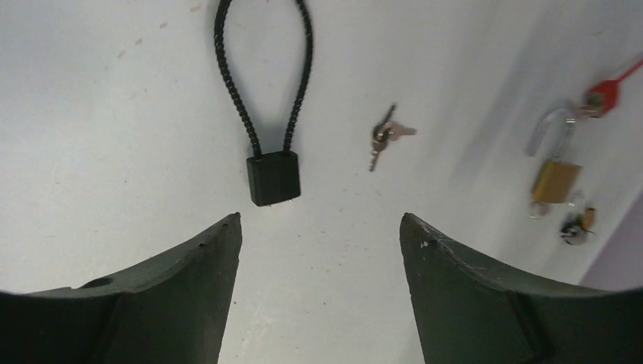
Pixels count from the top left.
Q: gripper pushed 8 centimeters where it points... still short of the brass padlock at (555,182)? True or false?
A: True.
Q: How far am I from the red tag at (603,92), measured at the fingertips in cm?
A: I'd put it at 40.0 centimeters.
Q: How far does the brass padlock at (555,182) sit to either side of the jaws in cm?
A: Roughly 28.1 centimeters right.
